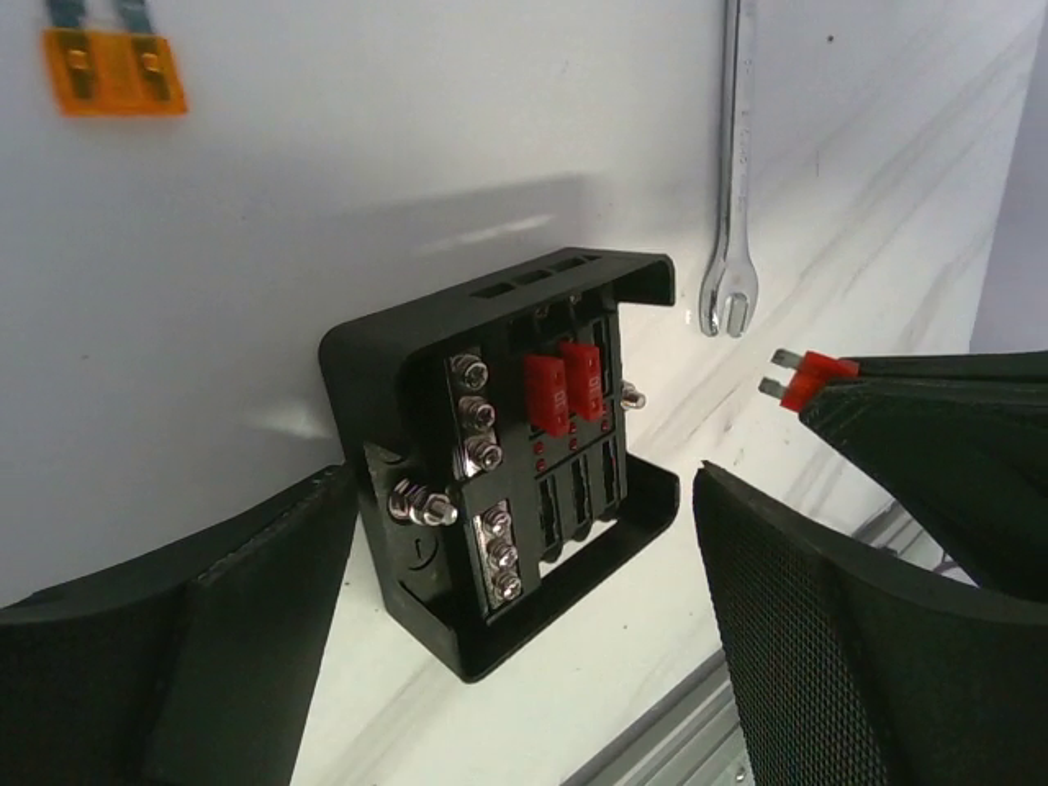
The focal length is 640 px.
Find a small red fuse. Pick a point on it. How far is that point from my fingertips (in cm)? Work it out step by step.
Where the fingertips would meet: pixel (496, 473), depth ≈ 15.0 cm
Small red fuse: pixel (544, 372), depth ≈ 14.3 cm
Forward = object depth - fingertip depth = 14.3 - 15.0 = -0.7 cm
Right of the fingertips ≈ 1.1 cm
Down from the fingertips ≈ -2.3 cm
Total distance = √(forward² + right² + down²) = √((-0.7)² + 1.1² + (-2.3)²) = 2.6 cm
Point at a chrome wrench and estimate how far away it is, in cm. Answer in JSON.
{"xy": [729, 285], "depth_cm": 24.2}
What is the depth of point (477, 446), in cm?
13.6
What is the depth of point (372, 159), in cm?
14.0
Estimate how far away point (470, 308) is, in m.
0.141
